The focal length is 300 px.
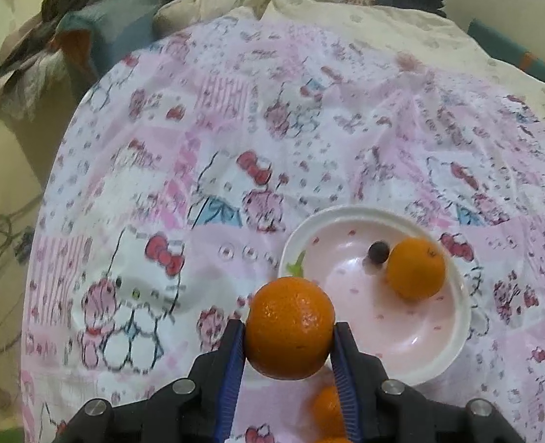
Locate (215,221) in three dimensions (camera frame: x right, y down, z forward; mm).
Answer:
(-57, -1, 298)

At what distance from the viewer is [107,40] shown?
1.110 feet

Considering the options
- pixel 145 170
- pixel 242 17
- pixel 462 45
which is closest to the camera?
pixel 145 170

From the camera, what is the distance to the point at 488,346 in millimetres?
230

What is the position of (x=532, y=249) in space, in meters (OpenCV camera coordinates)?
(0.372, 0.027, 0.313)

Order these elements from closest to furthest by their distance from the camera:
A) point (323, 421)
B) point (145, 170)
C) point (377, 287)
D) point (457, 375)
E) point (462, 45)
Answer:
point (323, 421)
point (457, 375)
point (377, 287)
point (145, 170)
point (462, 45)

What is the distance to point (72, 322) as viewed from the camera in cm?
21.8

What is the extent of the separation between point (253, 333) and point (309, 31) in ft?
2.497

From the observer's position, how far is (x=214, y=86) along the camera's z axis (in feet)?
1.518

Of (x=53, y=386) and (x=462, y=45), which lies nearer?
(x=53, y=386)

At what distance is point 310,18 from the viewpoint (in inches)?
27.90

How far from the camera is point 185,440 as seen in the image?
5.8 centimetres

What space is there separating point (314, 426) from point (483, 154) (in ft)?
1.687

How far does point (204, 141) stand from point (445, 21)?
127.3 cm

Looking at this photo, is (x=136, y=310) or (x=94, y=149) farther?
(x=94, y=149)

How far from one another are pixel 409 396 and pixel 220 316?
0.635 feet

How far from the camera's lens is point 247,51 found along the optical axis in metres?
0.561

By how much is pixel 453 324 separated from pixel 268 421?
0.647 feet

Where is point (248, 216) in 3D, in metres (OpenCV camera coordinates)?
(-0.026, -0.005, 0.316)

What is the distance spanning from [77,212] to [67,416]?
230mm

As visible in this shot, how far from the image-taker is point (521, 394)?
18.9cm

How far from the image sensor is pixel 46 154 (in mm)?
654

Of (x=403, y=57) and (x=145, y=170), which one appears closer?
(x=145, y=170)
